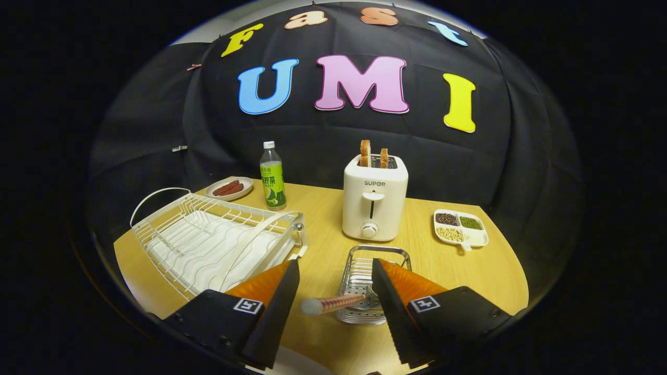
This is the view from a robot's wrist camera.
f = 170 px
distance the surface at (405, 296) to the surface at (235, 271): 27.8 centimetres
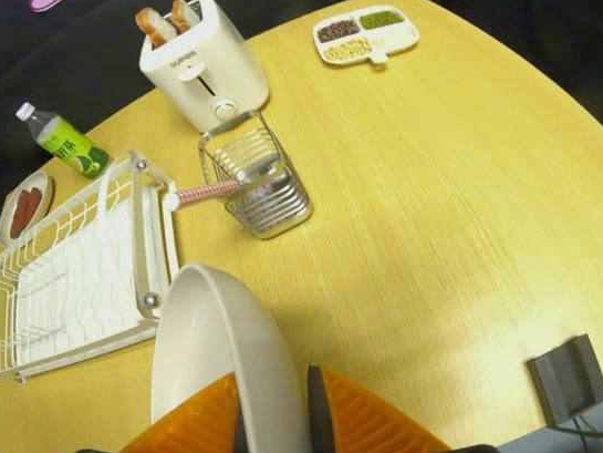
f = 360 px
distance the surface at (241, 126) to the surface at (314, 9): 47.2 centimetres
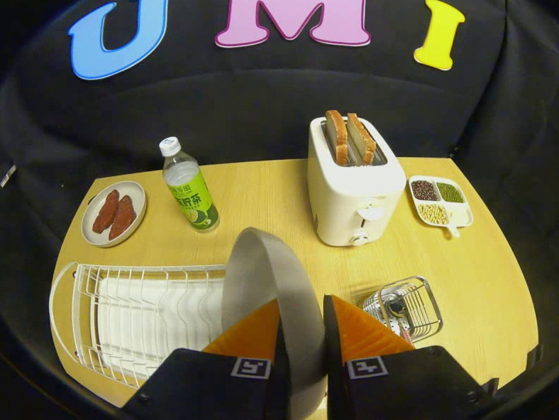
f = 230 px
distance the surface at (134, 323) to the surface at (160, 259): 15.3 centimetres
